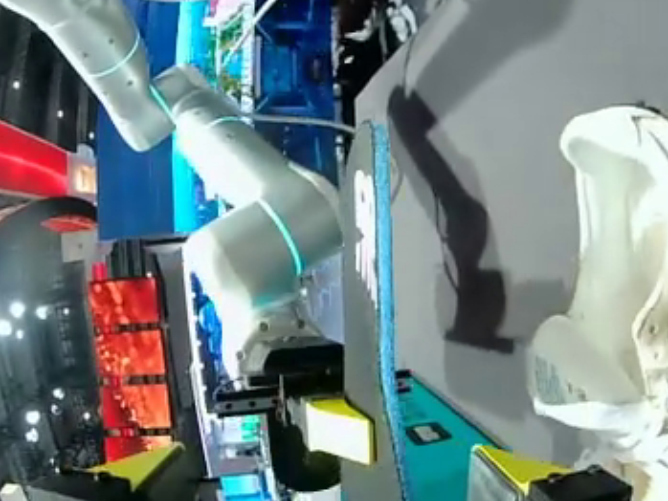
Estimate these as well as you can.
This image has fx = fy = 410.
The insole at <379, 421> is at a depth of 152 millimeters.
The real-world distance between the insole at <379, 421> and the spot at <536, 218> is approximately 314 millimeters.
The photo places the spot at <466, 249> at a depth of 521 millimeters.
